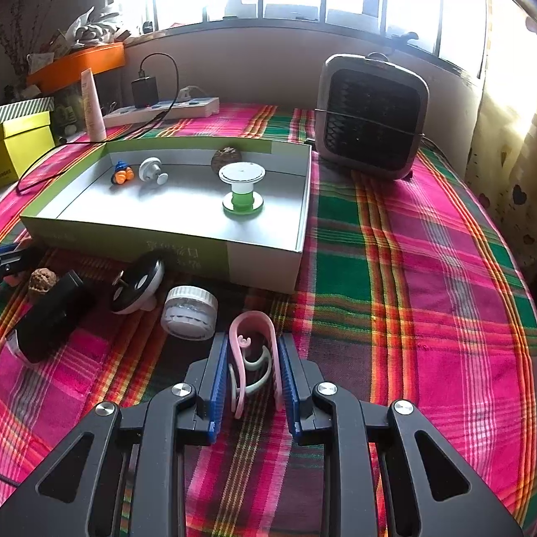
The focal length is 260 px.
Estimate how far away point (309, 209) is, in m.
0.202
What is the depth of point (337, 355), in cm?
12.4
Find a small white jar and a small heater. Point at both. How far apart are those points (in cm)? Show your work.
Small white jar: pixel (191, 311), depth ≈ 11.5 cm
Small heater: pixel (369, 117), depth ≈ 19.6 cm
Gap in the image plane ≈ 22.7 cm
Depth gap = 19.6 - 11.5 = 8.1 cm
Total distance = √(gap in the image plane² + depth gap²) = √(22.7² + 8.1²) = 24.1 cm
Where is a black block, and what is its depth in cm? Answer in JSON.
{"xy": [54, 313], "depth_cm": 11.2}
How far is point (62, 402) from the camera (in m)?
0.101
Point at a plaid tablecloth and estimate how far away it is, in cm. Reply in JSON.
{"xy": [438, 289], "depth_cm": 14.9}
